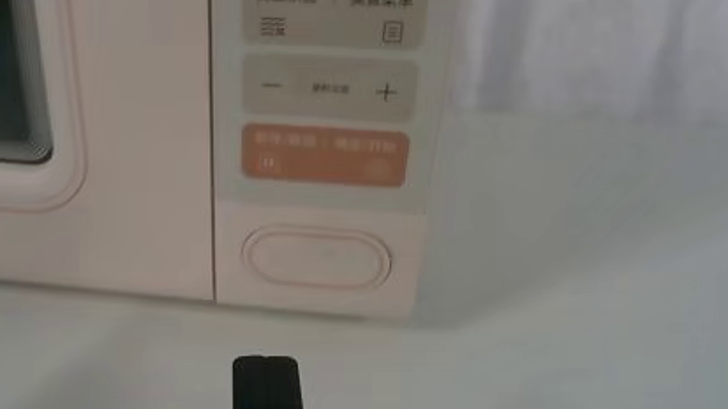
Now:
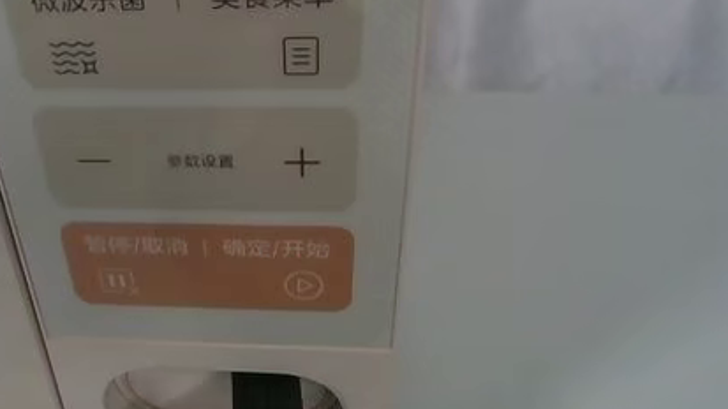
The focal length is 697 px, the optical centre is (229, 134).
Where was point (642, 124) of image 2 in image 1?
[606, 139]
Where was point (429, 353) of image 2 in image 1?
[440, 267]
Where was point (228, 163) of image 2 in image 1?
[345, 90]
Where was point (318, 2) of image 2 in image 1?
[405, 4]
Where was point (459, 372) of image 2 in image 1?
[461, 279]
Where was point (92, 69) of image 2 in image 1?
[281, 33]
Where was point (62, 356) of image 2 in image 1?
[222, 216]
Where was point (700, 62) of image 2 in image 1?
[661, 103]
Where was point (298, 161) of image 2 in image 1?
[384, 91]
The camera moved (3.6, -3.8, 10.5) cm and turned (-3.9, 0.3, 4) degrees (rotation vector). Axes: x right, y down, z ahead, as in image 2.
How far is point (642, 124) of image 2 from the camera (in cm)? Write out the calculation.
Match in image 1: (606, 139)
Lens distortion: small
Without the rotation = (606, 139) rotated by (3.9, -0.3, -4) degrees = (600, 65)
Parallax in y = 65 - 124 = -59 px
Pixels from centre = 65 - 134 = -69 px
Depth = (focal length * move down - pixels from centre * move ahead) / parallax = (697 * (-3.8) - (-69) * 10.5) / (-59) = (-2648.6 - (-724.5)) / (-59) = -1924.1 / (-59) = 32.6 cm
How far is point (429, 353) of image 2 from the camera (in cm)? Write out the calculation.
Match in image 1: (440, 267)
Lens distortion: small
Without the rotation = (440, 267) rotated by (3.9, -0.3, -4) degrees = (441, 204)
Parallax in y = 204 - 353 = -149 px
Pixels from centre = 204 - 134 = 70 px
Depth = (focal length * move down - pixels from centre * move ahead) / parallax = (697 * (-3.8) - 70 * 10.5) / (-149) = (-2648.6 - 735) / (-149) = -3383.6 / (-149) = 22.7 cm
